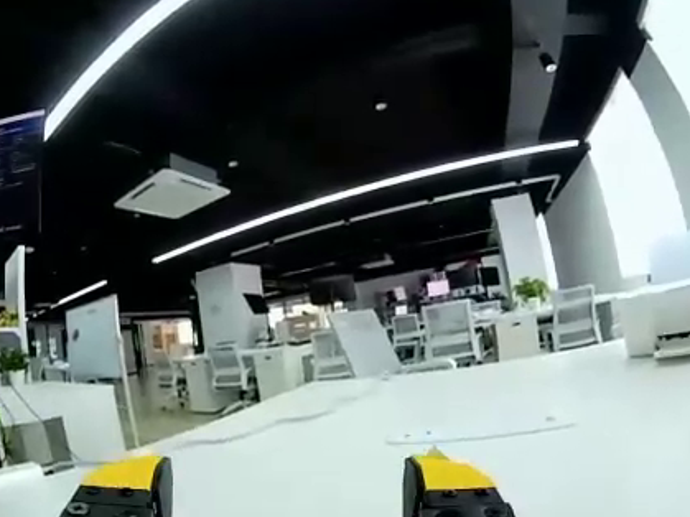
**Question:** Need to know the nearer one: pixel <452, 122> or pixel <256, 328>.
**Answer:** Pixel <452, 122>

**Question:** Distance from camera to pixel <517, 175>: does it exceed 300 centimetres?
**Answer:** Yes

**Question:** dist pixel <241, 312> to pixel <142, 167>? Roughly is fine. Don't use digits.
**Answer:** Two hundred sixty-five centimetres

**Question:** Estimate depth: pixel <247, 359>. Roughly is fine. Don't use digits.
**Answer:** Three hundred seventy-six centimetres

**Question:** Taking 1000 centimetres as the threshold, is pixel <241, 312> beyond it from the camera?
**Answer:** No

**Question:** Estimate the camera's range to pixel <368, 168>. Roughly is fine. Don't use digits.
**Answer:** Four hundred ten centimetres

